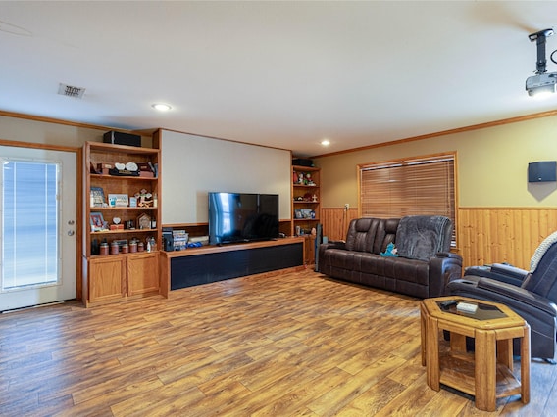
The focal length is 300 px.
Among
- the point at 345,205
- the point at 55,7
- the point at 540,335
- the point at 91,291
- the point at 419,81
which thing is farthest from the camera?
the point at 345,205

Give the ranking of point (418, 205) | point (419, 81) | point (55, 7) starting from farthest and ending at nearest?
point (418, 205) → point (419, 81) → point (55, 7)

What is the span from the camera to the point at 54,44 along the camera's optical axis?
2158 millimetres

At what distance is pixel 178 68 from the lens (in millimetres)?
2502

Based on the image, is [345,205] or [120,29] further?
[345,205]

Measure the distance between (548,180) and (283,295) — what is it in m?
3.66

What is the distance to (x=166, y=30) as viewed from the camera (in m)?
1.97

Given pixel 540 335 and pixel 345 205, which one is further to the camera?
pixel 345 205

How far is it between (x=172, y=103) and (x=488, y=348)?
3.53 meters

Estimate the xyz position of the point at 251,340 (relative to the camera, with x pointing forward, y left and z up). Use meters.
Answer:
(2.80, 0.25, -1.24)

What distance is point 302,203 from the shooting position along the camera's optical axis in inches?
259

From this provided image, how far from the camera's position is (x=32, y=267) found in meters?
3.90

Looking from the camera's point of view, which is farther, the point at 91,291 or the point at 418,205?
the point at 418,205

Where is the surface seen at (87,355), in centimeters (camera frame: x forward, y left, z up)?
(259, 161, -125)

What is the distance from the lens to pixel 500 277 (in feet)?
9.61

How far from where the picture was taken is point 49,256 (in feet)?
13.1

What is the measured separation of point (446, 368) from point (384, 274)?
2144mm

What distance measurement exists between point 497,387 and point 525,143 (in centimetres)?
330

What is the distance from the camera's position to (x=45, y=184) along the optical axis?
3973mm

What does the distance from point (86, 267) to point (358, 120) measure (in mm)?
4019

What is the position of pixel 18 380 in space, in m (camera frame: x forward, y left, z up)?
(2.26, 1.89, -1.26)

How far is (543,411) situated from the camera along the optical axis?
172 cm

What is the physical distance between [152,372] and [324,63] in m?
2.76
